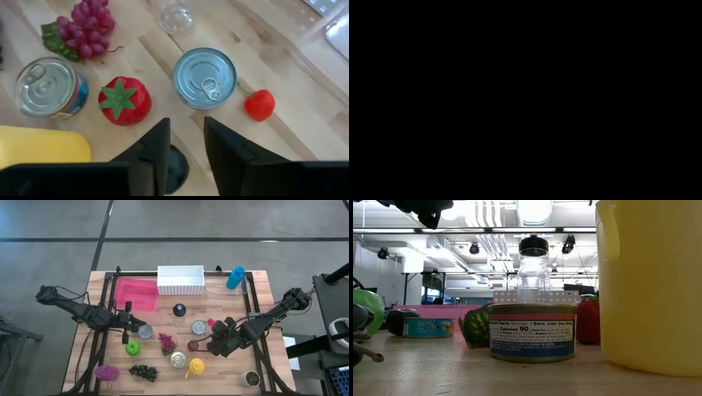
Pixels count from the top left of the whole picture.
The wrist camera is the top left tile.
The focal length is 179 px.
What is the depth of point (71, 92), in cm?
23.4
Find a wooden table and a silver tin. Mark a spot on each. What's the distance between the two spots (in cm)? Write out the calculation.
Wooden table: pixel (305, 136), depth ≈ 24.5 cm
Silver tin: pixel (204, 78), depth ≈ 24.1 cm
Gap in the image plane ≈ 16.3 cm
Depth gap = 24.5 - 24.1 = 0.4 cm
Distance = √(gap in the image plane² + depth gap²) = √(16.3² + 0.4²) = 16.3 cm
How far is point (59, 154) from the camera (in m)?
0.187
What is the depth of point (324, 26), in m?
0.284
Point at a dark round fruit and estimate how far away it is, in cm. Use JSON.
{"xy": [175, 166], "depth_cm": 19.8}
